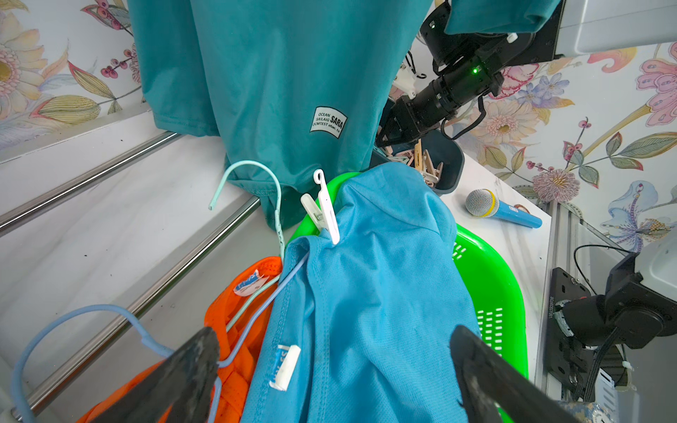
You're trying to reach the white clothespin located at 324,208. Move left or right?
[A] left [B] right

A

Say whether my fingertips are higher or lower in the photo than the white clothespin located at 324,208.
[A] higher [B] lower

B

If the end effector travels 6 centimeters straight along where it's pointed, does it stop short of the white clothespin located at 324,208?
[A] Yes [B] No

A

